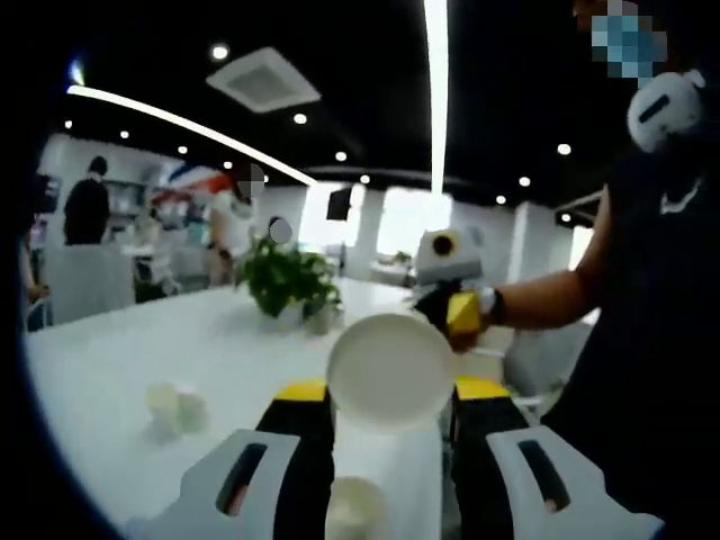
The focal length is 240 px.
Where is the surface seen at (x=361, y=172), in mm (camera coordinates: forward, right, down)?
(4947, -506, -2306)

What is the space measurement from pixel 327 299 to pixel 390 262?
359.7 cm

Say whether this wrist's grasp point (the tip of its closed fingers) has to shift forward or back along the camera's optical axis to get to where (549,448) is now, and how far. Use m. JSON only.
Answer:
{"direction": "back", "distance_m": 0.079}

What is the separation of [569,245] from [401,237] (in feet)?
12.927

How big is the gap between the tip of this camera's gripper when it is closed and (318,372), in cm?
53.7

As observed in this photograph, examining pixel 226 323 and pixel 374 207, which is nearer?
pixel 226 323

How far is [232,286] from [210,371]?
3.036ft

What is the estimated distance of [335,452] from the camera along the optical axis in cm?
33.1

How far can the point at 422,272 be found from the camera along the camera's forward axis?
273 mm

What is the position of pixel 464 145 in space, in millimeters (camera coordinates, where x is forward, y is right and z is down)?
(3200, 1239, -2048)

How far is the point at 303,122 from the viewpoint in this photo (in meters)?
2.490

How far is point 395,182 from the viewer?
5.512 m

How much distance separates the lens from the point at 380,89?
2.179m

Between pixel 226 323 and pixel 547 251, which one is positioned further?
pixel 547 251

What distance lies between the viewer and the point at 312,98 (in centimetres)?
183.9

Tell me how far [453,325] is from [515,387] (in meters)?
1.323

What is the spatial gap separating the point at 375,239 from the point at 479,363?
4.682m

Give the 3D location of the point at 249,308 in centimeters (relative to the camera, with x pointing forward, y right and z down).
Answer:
(93.8, -60.1, 14.1)

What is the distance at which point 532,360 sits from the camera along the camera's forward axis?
1.075 metres

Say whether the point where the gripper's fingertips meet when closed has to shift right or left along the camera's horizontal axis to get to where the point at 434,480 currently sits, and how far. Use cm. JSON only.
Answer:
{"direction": "right", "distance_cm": 8.6}

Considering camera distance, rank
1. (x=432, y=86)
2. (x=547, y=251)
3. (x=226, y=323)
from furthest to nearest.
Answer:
(x=547, y=251), (x=432, y=86), (x=226, y=323)

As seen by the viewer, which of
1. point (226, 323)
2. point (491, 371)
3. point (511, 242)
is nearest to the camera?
point (226, 323)

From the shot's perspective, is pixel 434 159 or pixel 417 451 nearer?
pixel 417 451

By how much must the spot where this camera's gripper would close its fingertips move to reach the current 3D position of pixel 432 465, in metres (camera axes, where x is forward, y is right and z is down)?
(0.199, 0.088, 0.283)

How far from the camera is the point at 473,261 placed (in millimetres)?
247

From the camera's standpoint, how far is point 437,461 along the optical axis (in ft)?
1.090

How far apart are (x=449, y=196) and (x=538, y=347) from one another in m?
4.875
